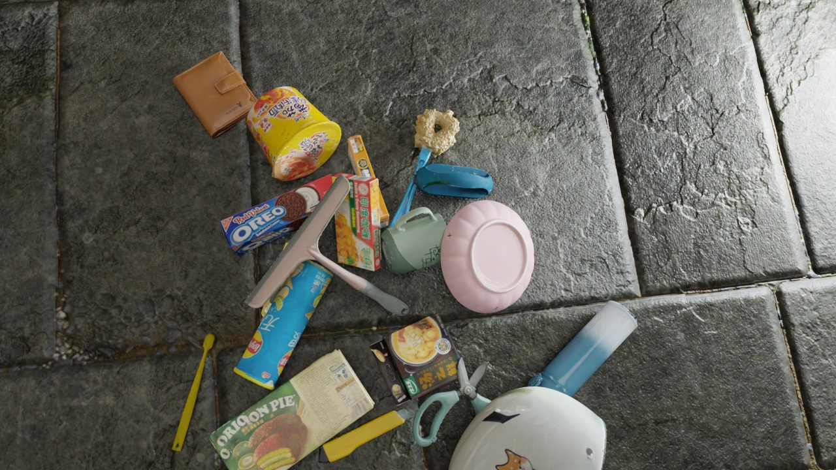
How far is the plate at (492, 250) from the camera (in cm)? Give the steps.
Edge pixels: (487, 200), (487, 313)
True size ~ 19.1 cm
Size in pixels = 313 - 200 = 113 px
Focal length ~ 600 px
Distance from the camera = focal length * true size / size in pixels = 600 * 19.1 / 113 = 101.4 cm
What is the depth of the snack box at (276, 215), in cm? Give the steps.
Edge pixels: (223, 232), (332, 184)
True size ~ 20.5 cm
Size in pixels = sqrt((332 - 223)**2 + (232 - 184)**2) = 119 px
Distance from the camera = focal length * true size / size in pixels = 600 * 20.5 / 119 = 103.4 cm
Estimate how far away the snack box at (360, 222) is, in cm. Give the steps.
Edge pixels: (357, 175), (358, 267)
True size ~ 15.4 cm
Size in pixels = sqrt((358 - 357)**2 + (267 - 175)**2) = 92 px
Distance from the camera = focal length * true size / size in pixels = 600 * 15.4 / 92 = 100.4 cm
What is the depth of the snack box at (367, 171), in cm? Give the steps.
Edge pixels: (350, 136), (385, 227)
True size ~ 16.9 cm
Size in pixels = sqrt((385 - 350)**2 + (227 - 136)**2) = 97 px
Distance from the camera = focal length * true size / size in pixels = 600 * 16.9 / 97 = 104.5 cm
